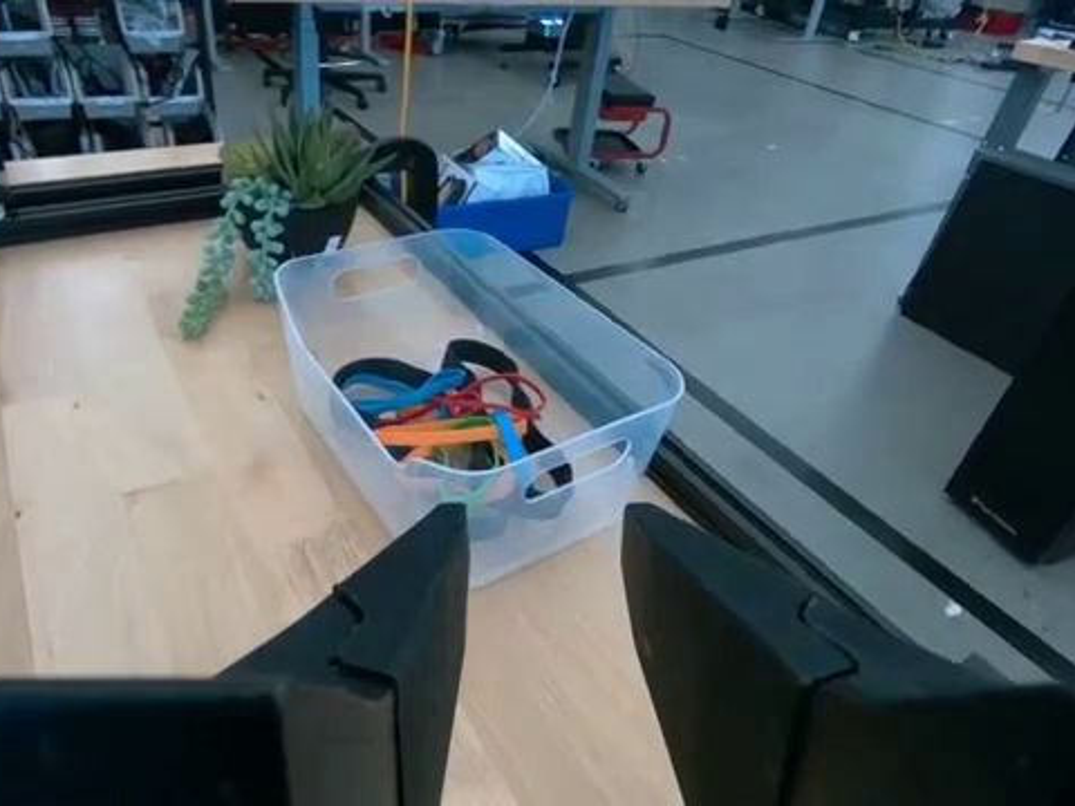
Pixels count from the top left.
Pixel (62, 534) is 0.0 inches above the tabletop.
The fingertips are 7.3 inches off the tabletop.
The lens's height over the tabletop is 10.4 inches.
